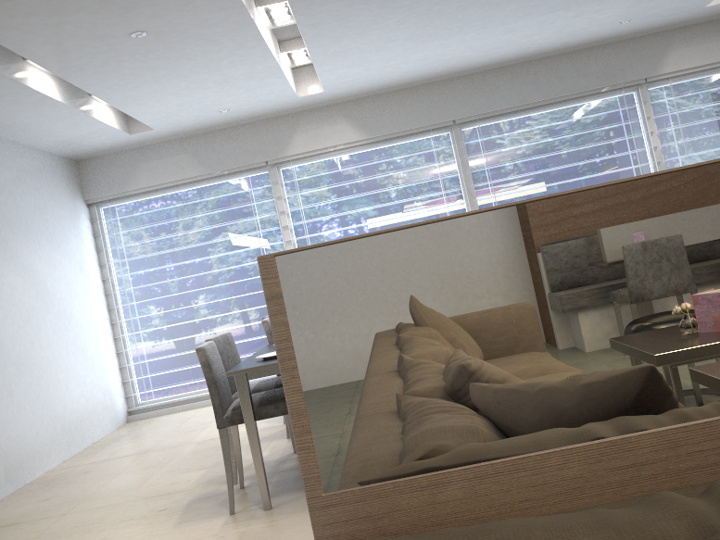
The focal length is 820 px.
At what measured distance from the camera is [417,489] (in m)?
1.08

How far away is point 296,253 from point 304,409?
0.21m

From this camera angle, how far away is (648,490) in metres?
1.06

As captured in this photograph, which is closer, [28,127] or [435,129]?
[28,127]

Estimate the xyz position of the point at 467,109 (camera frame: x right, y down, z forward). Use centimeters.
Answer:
(99, -147, 749)

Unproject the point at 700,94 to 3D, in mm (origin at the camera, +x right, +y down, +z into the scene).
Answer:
(3137, -1619, 7569)

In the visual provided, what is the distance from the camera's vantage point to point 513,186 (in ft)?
25.1

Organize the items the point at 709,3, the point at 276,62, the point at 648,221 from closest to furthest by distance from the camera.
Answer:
the point at 648,221
the point at 276,62
the point at 709,3

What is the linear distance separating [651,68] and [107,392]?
5.70 meters

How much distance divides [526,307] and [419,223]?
7.0 inches

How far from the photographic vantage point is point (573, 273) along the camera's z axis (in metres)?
1.07

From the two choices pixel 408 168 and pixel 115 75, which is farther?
pixel 408 168

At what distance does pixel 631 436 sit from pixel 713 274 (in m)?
0.23

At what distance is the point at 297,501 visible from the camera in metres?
3.70

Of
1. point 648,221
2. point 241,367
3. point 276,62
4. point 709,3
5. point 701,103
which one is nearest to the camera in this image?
point 648,221

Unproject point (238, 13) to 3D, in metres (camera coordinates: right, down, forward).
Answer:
(-0.68, -1.44, 4.52)

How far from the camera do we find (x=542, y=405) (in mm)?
1071

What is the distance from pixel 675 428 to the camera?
3.48 ft

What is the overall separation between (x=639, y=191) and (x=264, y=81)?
537 cm

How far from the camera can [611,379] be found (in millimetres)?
1067

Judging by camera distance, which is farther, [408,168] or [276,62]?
[408,168]

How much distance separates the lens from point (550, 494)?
1.07m

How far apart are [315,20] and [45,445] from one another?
3.57m
